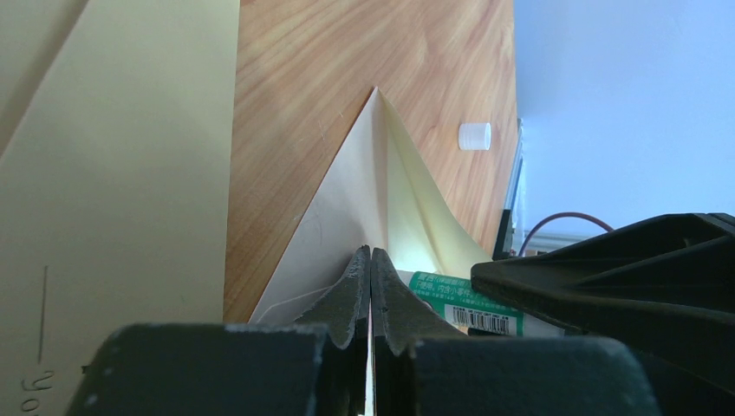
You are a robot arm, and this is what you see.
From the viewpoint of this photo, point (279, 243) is 10.9 cm away.
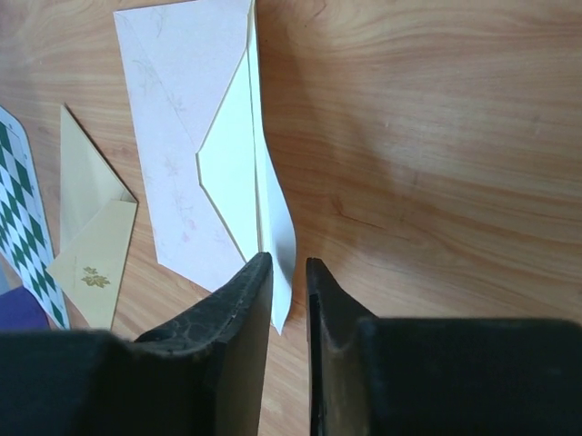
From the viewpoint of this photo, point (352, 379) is 3.8 cm away.
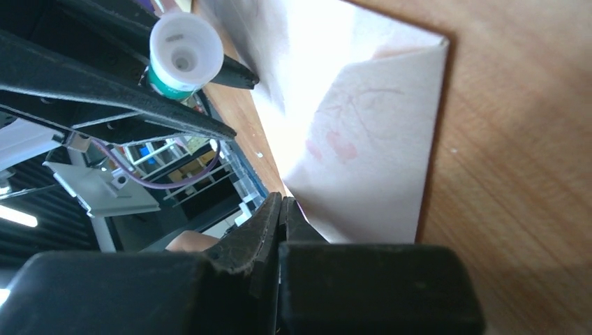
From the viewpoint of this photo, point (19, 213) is 277.3 cm away.
